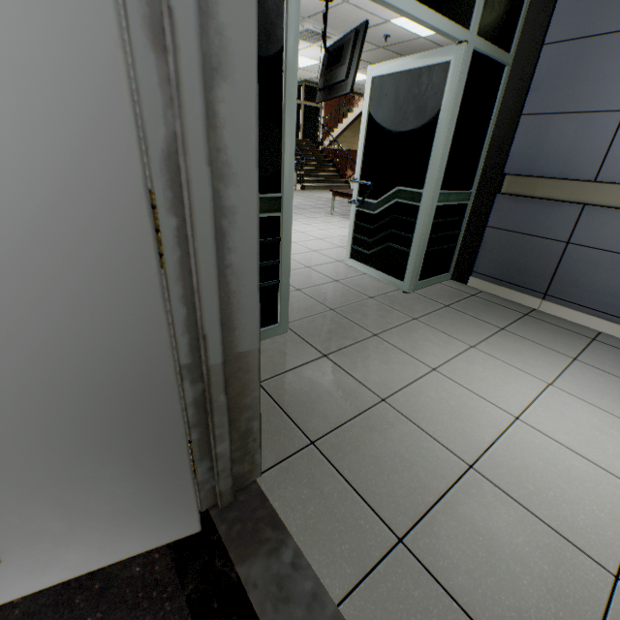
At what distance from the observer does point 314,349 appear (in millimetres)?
2123

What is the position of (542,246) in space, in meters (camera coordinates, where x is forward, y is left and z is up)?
(2.84, -2.14, 0.58)

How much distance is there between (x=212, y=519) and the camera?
43.6 inches

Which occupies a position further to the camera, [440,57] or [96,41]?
[440,57]

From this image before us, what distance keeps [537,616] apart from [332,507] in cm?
66

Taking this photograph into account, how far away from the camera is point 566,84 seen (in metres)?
2.48

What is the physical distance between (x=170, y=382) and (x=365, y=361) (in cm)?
146

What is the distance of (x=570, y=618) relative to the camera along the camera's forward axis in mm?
927

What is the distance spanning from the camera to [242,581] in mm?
956

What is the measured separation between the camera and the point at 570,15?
237 centimetres

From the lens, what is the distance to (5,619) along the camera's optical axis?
85 cm

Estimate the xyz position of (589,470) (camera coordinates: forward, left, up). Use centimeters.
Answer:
(140, -126, -72)

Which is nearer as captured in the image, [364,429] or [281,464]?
[281,464]

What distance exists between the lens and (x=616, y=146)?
2340 mm

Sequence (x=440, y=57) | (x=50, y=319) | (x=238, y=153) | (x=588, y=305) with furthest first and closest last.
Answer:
1. (x=588, y=305)
2. (x=440, y=57)
3. (x=238, y=153)
4. (x=50, y=319)

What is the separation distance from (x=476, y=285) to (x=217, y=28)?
11.3 ft

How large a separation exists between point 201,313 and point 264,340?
1.42 meters

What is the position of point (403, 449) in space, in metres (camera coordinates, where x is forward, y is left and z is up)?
(1.43, -0.43, -0.64)

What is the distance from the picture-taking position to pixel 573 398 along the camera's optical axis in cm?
183

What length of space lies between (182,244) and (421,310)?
2454mm

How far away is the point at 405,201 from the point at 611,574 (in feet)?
8.83

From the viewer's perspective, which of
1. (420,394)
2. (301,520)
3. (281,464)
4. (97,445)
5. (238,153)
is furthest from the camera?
(420,394)

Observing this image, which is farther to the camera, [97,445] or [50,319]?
[97,445]
